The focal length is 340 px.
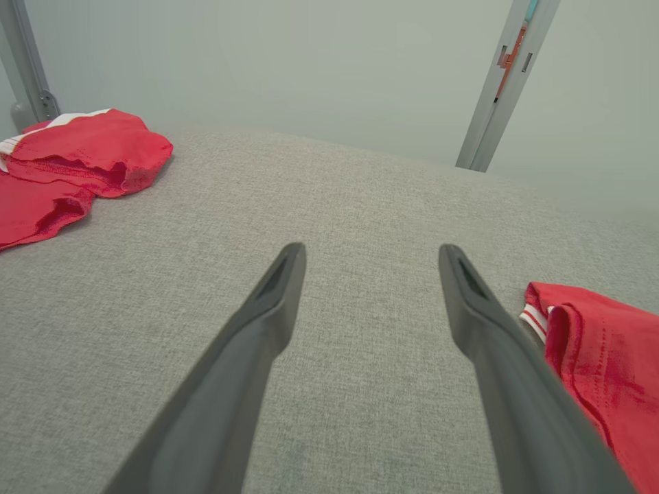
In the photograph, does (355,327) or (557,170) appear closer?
(355,327)

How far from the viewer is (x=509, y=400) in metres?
0.062

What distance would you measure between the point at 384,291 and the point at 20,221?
0.270m

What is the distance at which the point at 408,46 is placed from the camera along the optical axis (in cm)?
62.0

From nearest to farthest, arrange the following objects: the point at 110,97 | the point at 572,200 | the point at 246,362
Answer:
the point at 246,362
the point at 572,200
the point at 110,97

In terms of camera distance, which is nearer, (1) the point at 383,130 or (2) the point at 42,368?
(2) the point at 42,368

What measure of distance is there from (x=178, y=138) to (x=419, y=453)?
0.411 meters

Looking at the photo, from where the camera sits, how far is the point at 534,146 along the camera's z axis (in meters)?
0.686

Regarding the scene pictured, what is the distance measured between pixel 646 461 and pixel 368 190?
0.934 ft

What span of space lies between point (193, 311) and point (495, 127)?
70.3 cm

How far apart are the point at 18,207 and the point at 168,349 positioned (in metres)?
0.180

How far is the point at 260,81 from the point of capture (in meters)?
0.716

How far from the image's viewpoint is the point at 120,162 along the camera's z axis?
29.3 centimetres

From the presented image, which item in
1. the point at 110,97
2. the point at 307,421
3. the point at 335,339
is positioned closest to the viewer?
the point at 307,421

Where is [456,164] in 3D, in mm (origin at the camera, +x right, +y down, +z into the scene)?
(292, -190, 740)

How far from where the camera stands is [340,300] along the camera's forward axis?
0.762ft

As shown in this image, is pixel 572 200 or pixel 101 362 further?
pixel 572 200

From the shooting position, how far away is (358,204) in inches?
12.70

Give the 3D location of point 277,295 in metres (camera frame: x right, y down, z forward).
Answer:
(-0.013, 0.012, 0.086)

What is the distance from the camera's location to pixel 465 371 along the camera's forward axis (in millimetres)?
200

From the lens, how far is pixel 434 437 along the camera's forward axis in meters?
0.175

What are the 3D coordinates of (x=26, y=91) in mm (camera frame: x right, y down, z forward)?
(-681, -350, 774)

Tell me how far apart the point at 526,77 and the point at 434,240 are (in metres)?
0.546
